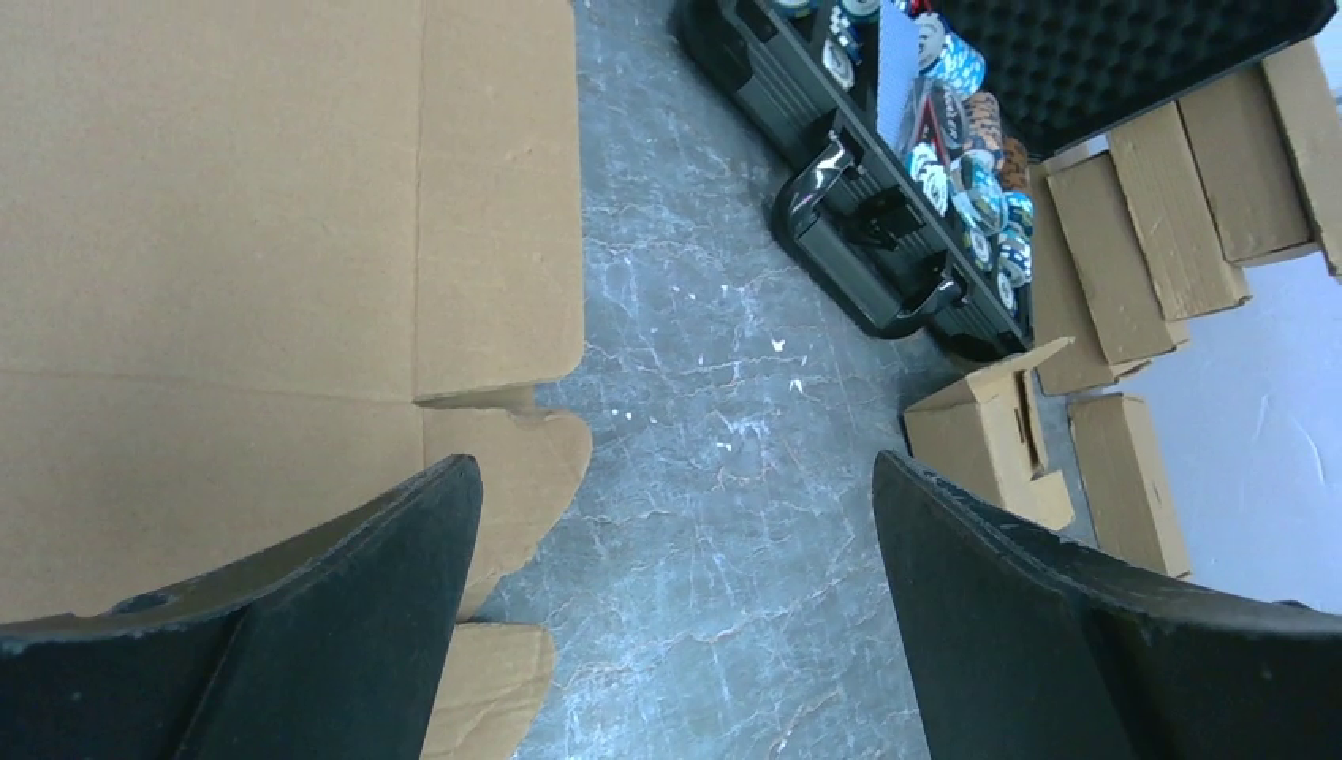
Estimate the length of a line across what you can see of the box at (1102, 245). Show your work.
Actual size ≈ 17.8 cm
Opposite edges: (1069, 169), (1151, 357)
Apparent size = √((1151 − 1069)² + (357 − 169)²) = 205 px
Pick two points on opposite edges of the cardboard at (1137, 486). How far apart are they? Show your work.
Actual size ≈ 8.2 cm
Opposite edges: (1088, 500), (1166, 479)
Apparent size = √((1166 − 1088)² + (500 − 479)²) = 81 px
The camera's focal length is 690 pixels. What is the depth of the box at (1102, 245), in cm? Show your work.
Distance from the camera = focal length × actual size ÷ apparent size = 690 × 17.8 ÷ 205 = 59.9 cm
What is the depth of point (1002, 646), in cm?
8.8
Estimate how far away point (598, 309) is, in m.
0.292
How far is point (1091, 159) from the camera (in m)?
0.586
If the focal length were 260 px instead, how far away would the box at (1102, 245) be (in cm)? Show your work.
Distance from the camera = focal length × actual size ÷ apparent size = 260 × 17.8 ÷ 205 = 22.6 cm
